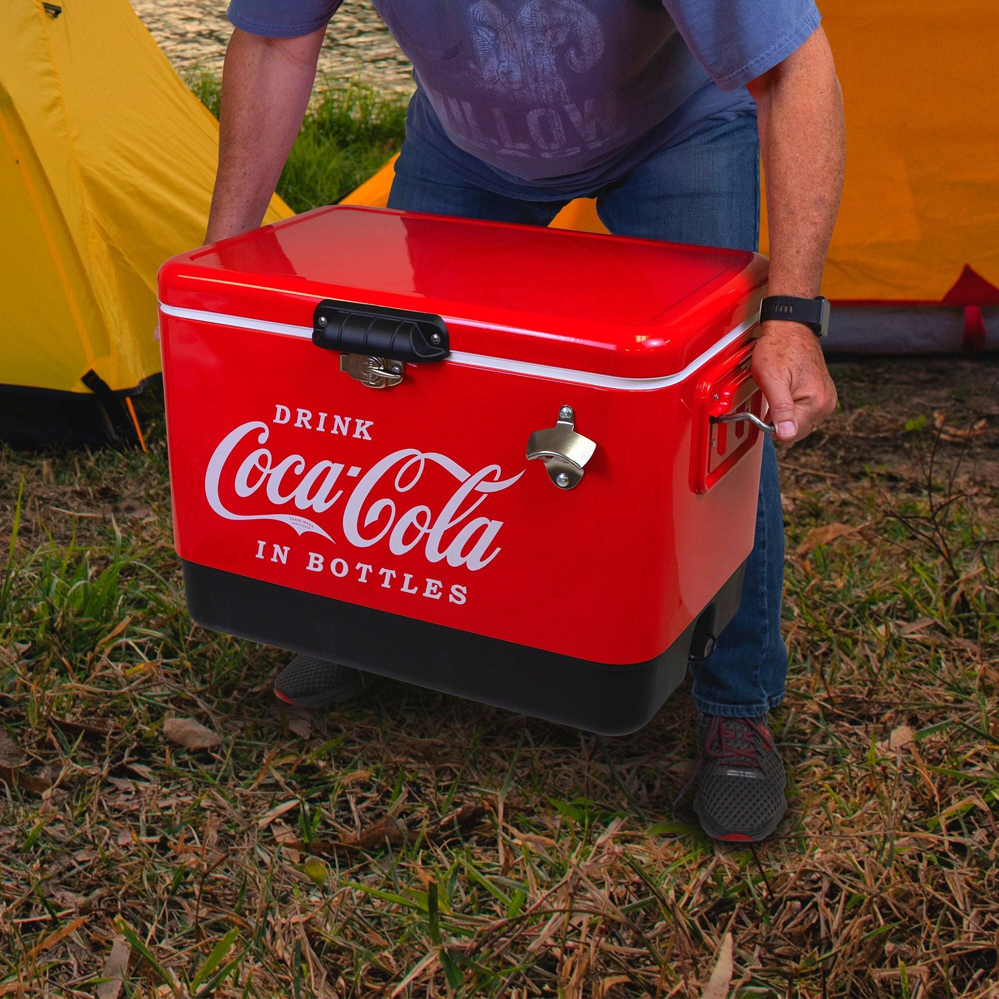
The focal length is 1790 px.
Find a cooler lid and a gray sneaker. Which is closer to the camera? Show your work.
Cooler lid: pixel (483, 285), depth ≈ 193.5 cm
Gray sneaker: pixel (738, 778), depth ≈ 224.3 cm
Compare the depths: 193.5 < 224.3
Closer to the camera: cooler lid
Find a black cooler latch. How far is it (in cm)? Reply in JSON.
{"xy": [377, 339], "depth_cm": 187.8}
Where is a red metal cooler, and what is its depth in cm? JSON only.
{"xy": [468, 451], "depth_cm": 191.0}
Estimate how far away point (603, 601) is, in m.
1.903
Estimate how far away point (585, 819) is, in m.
2.215
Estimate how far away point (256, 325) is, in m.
1.965
